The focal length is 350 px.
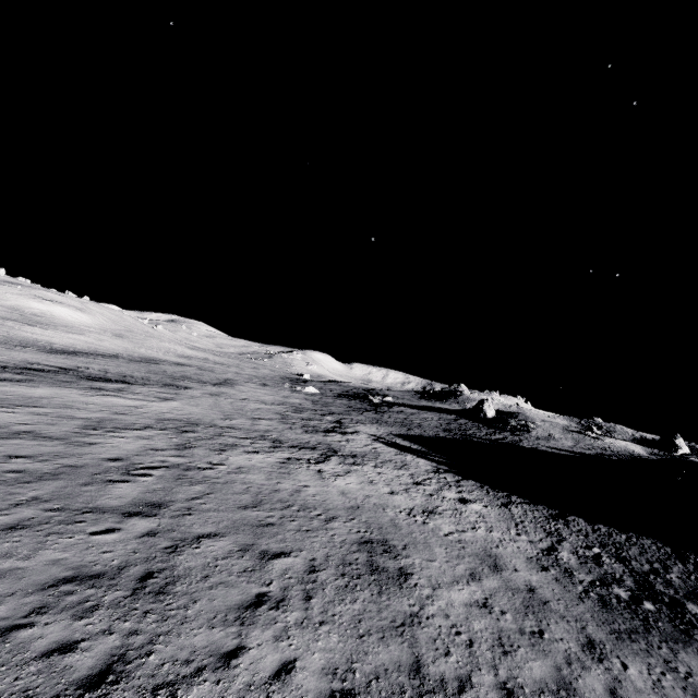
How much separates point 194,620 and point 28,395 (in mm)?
21764

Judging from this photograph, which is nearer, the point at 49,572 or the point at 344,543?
the point at 49,572

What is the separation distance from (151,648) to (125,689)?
88 centimetres

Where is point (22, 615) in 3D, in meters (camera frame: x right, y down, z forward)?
(-6.38, 5.21, 6.82)

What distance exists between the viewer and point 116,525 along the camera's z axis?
10.5 metres

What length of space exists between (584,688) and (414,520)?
868 centimetres

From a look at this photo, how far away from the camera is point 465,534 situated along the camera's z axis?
16547 mm

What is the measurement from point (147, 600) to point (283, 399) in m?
44.0

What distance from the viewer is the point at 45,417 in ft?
60.5

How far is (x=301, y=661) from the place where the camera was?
736 cm

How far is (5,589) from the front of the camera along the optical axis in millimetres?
7316

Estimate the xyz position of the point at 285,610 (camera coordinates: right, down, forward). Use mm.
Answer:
(-1597, 6537, 8734)

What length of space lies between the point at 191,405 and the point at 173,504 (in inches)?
786

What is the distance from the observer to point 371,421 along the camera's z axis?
47.9 m

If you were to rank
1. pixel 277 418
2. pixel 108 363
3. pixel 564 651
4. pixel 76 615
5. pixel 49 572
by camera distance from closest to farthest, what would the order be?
pixel 76 615, pixel 49 572, pixel 564 651, pixel 277 418, pixel 108 363

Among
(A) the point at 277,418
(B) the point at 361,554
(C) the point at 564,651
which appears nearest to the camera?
(C) the point at 564,651

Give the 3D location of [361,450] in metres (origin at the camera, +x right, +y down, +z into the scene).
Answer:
(1.06, 8.65, 29.61)

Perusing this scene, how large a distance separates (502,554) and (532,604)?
11.5 ft

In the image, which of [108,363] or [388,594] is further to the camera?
[108,363]

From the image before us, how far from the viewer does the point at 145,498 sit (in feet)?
41.1

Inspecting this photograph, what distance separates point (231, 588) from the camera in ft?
29.7

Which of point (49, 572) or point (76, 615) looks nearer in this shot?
point (76, 615)

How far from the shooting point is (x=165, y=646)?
6926mm
